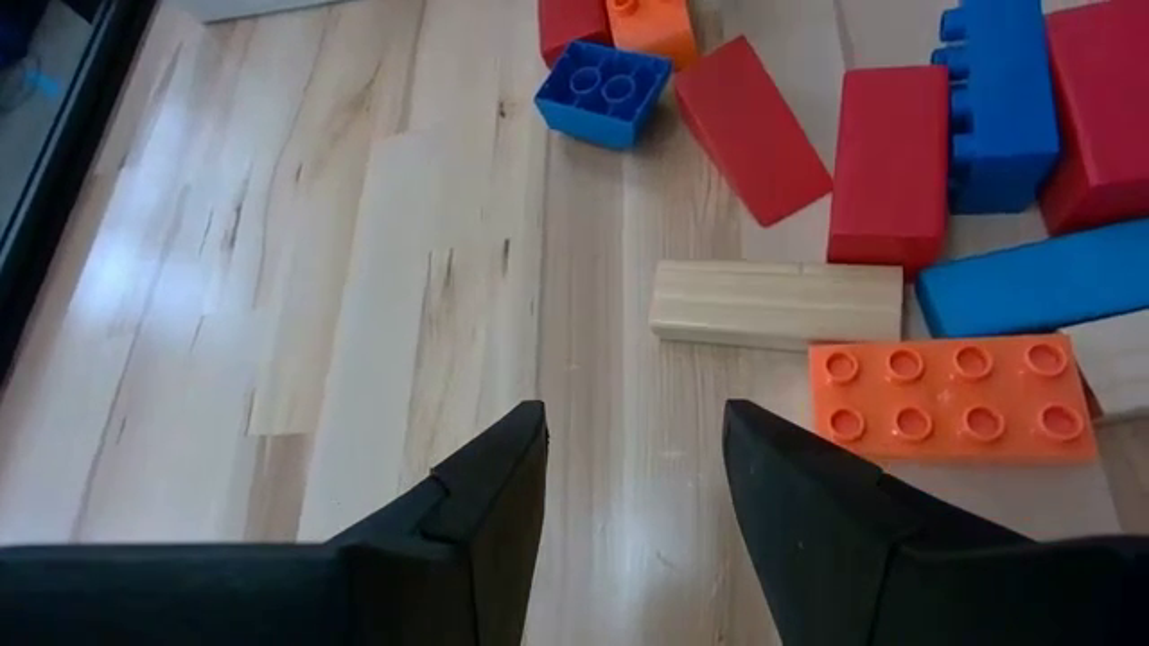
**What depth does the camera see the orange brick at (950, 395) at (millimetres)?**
151

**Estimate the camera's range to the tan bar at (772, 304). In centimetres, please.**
18.1

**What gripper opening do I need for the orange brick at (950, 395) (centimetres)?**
3.2

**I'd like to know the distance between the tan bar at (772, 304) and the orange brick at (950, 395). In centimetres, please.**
5.4

